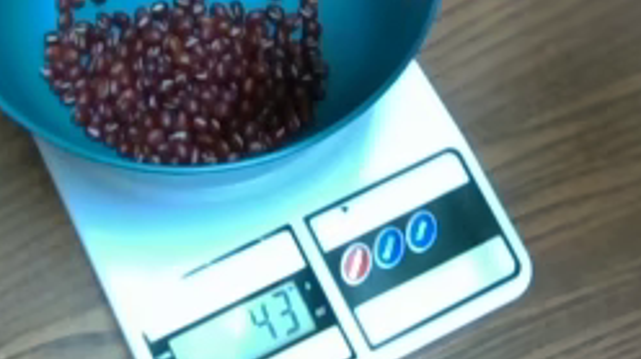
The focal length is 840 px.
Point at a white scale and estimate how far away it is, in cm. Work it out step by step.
Position in the image: (288, 272)
Edges: (111, 304), (463, 142)
Size in pixels = √((463 - 111)² + (304 - 142)²) = 387 px
Physical size ≈ 15.1 cm
Depth = focal length × physical size / size in pixels = 840 × 15.1 / 387 = 32.8 cm
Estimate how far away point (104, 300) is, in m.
0.334
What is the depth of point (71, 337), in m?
0.330
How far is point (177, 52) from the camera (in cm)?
31.8
